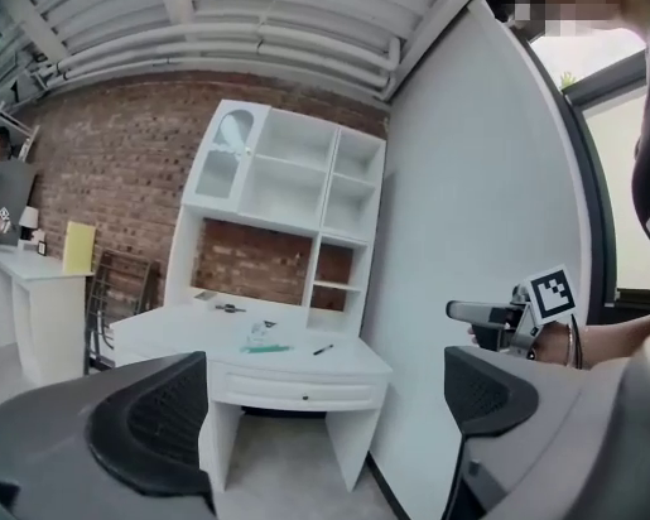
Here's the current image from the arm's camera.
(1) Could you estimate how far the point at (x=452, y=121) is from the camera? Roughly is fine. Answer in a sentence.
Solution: Relative to the camera, the point at (x=452, y=121) sits at a depth of 0.76 meters.
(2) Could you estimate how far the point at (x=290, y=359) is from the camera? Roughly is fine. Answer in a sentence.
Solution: Relative to the camera, the point at (x=290, y=359) sits at a depth of 0.61 meters.
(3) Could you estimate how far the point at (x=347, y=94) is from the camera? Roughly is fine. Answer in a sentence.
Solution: Relative to the camera, the point at (x=347, y=94) sits at a depth of 1.36 meters.
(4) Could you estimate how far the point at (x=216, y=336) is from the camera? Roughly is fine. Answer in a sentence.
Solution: Relative to the camera, the point at (x=216, y=336) sits at a depth of 0.65 meters.
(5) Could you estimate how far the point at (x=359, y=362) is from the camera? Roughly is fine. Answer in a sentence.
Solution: Relative to the camera, the point at (x=359, y=362) sits at a depth of 0.66 meters.
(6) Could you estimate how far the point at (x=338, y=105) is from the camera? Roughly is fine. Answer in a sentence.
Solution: Relative to the camera, the point at (x=338, y=105) sits at a depth of 1.35 meters.
